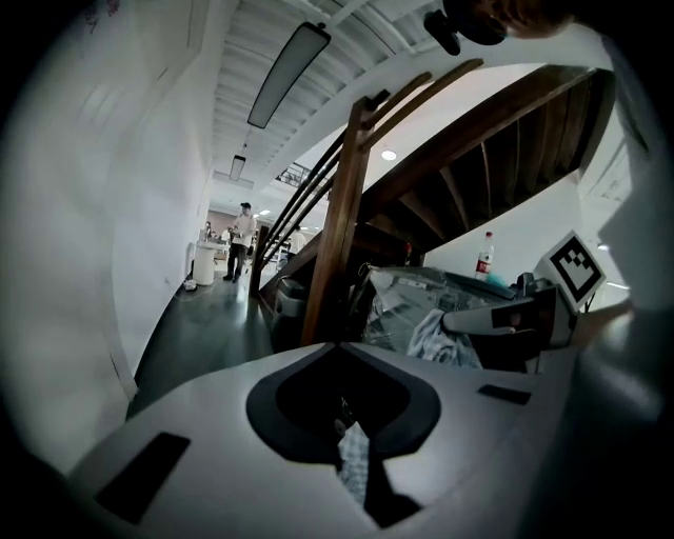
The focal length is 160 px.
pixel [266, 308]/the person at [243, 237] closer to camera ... pixel [266, 308]
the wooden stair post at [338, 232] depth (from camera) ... 3 ft
